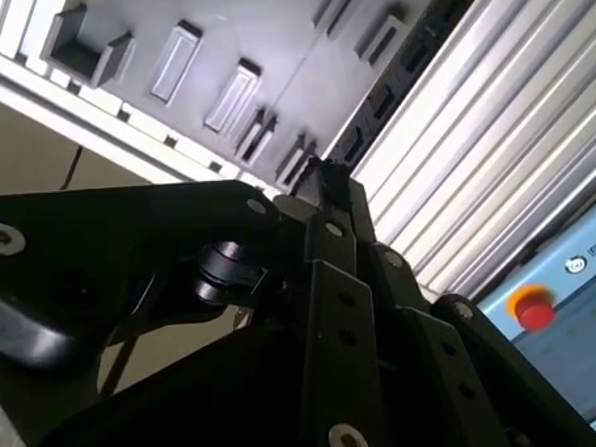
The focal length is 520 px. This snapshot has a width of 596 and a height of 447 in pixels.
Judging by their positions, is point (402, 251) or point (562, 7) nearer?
point (562, 7)

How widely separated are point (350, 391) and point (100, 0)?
14.04 inches

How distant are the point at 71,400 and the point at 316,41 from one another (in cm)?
32.9

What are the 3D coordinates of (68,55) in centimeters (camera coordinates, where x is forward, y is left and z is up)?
(34.6, 15.2, 11.1)

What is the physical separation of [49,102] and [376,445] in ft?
1.340

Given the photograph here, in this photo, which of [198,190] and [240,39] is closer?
[198,190]

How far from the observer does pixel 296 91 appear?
375 mm

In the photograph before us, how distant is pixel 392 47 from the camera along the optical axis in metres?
0.341

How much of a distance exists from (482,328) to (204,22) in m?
0.310

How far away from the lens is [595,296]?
43.0 cm

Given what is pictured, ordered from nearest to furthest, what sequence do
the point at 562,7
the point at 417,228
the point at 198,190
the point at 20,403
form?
the point at 20,403, the point at 198,190, the point at 562,7, the point at 417,228

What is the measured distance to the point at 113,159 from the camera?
415mm

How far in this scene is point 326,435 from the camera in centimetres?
6.2

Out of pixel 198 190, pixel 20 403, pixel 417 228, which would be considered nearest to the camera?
pixel 20 403

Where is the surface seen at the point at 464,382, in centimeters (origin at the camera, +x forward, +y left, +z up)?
(8.3, -2.7, -2.6)

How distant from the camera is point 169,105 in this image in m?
0.383

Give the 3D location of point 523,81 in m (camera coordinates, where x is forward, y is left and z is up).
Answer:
(0.374, -0.166, 0.104)

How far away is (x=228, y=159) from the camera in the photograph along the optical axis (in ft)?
1.325

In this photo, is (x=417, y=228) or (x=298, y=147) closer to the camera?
(x=298, y=147)

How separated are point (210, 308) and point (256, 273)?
0.012 metres

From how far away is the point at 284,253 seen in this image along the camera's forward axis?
0.108 metres

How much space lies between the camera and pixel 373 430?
0.220 ft
